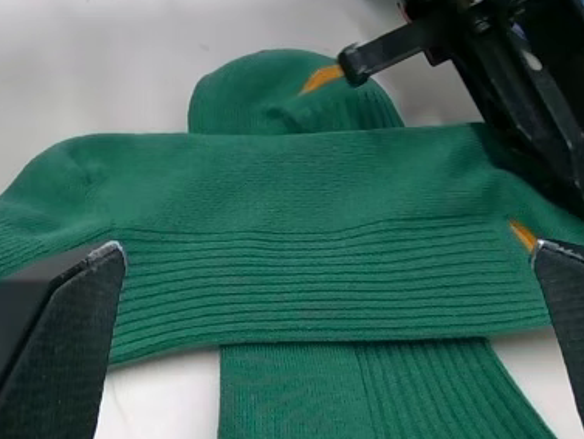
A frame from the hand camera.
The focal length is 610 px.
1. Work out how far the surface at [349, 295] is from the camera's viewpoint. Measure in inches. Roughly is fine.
About 7 inches
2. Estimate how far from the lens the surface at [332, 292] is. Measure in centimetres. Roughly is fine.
About 18 centimetres
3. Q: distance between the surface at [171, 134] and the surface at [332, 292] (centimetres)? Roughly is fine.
About 8 centimetres
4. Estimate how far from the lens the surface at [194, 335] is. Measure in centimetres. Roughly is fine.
About 17 centimetres
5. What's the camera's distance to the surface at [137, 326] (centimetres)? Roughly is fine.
About 17 centimetres
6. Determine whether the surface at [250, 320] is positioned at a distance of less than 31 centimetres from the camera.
Yep
